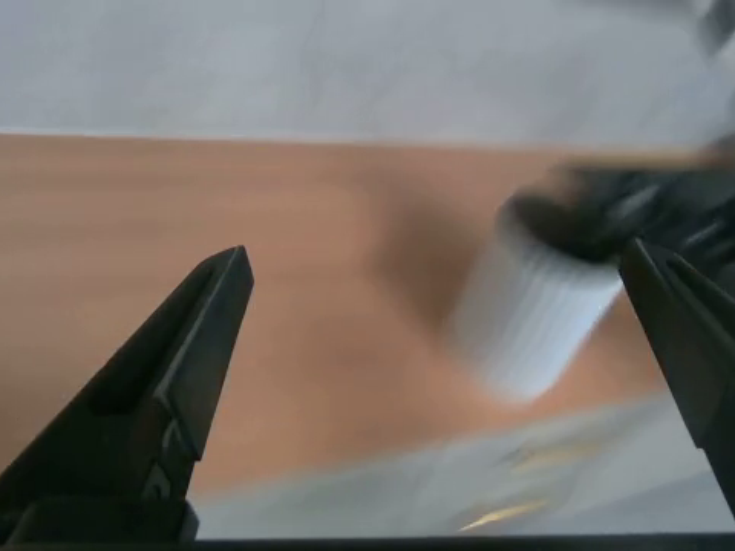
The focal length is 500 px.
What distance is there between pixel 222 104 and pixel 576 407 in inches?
28.82

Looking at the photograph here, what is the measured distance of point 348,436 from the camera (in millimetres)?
519

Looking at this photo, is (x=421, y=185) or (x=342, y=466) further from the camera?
(x=421, y=185)

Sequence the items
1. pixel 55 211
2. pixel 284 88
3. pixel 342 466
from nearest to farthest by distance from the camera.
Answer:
pixel 342 466 < pixel 55 211 < pixel 284 88

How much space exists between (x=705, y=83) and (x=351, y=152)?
875 mm

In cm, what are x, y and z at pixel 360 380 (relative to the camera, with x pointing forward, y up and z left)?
(57.1, -12.1, 0.6)

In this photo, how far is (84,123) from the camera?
32.43 inches

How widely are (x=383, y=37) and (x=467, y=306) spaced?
1.720 feet

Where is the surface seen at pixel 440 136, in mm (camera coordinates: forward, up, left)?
(1033, 289, -155)

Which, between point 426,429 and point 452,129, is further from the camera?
point 452,129

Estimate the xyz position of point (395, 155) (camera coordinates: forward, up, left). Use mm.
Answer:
(977, 235, -59)

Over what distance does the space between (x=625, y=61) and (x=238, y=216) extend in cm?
86.6

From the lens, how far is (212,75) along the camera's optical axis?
0.822 meters

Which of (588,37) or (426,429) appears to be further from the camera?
(588,37)

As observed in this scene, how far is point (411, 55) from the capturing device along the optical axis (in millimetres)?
883

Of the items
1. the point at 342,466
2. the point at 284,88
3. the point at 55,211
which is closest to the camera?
the point at 342,466

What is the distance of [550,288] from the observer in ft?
1.542

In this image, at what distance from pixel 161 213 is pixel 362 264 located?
0.941 feet

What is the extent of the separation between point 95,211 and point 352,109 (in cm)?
47.6

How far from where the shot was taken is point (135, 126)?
0.849 metres

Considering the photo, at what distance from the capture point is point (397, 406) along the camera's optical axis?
55.7 centimetres

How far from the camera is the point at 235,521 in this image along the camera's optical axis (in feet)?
1.866

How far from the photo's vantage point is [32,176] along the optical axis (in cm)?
71.2
